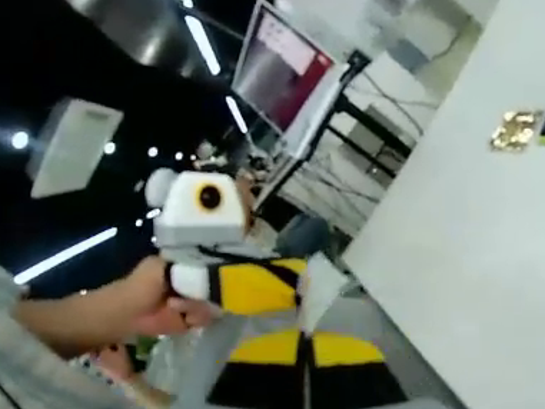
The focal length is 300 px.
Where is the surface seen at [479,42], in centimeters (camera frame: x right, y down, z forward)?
(43.2, -35.1, 45.5)

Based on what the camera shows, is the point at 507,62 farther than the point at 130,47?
No

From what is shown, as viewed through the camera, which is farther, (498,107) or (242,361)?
(498,107)

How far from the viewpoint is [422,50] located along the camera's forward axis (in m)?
3.15

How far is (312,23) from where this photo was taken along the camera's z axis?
418.0cm

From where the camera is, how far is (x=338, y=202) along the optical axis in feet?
6.27

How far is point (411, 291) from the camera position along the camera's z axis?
11.32 inches

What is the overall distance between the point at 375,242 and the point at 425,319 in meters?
0.20

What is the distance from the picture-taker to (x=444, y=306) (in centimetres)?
22.9

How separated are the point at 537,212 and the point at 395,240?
217 mm

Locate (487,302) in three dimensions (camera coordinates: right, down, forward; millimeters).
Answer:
(168, 81, 184)

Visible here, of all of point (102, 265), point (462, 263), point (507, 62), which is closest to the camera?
point (462, 263)

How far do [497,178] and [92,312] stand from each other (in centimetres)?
45.9

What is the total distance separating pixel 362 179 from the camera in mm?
1880

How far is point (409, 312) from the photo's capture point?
268mm

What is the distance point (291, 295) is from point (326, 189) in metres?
1.79

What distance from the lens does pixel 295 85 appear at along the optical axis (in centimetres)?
66.9

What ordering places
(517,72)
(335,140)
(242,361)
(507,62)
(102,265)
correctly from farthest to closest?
(102,265)
(335,140)
(507,62)
(517,72)
(242,361)

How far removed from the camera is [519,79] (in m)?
0.28

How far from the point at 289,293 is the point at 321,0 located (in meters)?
5.00

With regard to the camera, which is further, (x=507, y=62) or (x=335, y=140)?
(x=335, y=140)

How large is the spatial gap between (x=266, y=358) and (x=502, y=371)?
17.0 centimetres

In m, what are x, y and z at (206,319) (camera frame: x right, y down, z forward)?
(-0.063, 0.107, 0.261)
